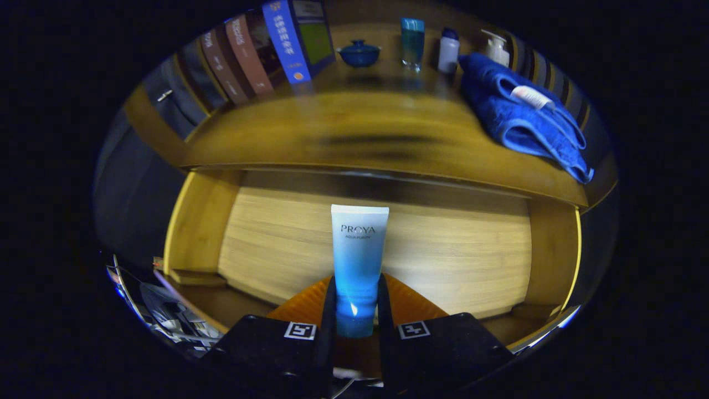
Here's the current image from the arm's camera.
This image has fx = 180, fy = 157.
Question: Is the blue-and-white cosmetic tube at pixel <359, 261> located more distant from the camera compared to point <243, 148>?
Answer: No

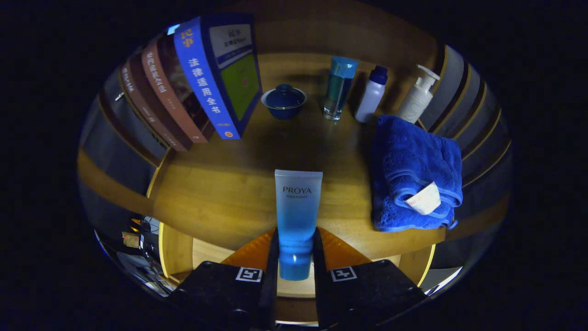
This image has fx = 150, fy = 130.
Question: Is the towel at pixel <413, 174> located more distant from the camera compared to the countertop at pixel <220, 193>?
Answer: No

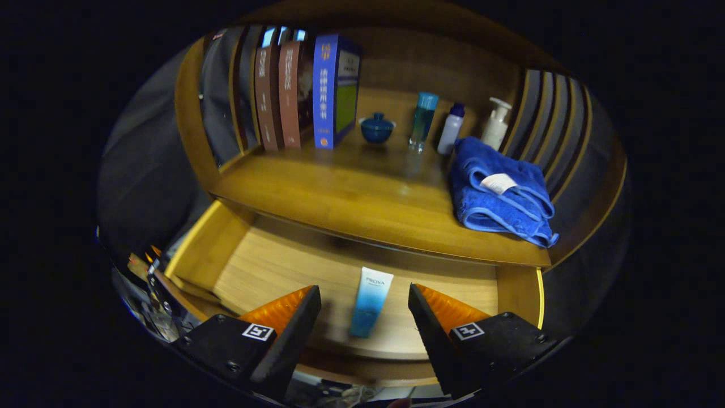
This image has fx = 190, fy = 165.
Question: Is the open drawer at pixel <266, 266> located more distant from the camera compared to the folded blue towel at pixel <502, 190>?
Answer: Yes

